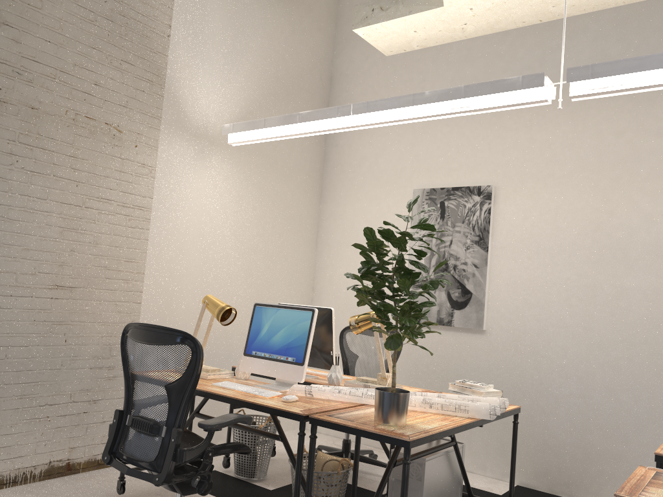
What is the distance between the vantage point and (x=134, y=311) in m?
4.11

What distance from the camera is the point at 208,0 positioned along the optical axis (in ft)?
15.0

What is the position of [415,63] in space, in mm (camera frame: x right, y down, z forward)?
(783, -1801, 5321)

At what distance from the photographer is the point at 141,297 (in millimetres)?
4152

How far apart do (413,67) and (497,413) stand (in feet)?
11.6

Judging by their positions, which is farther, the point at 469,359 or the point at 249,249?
the point at 249,249

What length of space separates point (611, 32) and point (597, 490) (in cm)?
336

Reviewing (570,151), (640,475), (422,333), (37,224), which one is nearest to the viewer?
(640,475)

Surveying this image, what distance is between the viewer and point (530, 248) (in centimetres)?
451

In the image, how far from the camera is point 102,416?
392 centimetres

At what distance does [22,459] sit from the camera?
3.50 meters

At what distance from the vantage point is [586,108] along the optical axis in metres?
4.37

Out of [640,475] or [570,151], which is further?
[570,151]

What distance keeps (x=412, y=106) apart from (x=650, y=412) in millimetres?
2631

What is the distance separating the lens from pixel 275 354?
3.29 m

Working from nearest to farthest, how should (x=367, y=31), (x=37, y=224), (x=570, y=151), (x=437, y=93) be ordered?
(x=437, y=93) < (x=37, y=224) < (x=367, y=31) < (x=570, y=151)

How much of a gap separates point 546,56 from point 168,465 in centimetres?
409

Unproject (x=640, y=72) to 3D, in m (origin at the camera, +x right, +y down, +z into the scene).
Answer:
(1.45, -0.87, 2.70)

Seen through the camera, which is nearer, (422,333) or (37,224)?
(422,333)

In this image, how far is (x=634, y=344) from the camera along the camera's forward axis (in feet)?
13.2

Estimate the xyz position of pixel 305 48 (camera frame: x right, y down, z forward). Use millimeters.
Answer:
(-254, -2028, 5563)

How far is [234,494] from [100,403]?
1.12m

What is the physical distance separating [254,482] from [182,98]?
2.87 metres
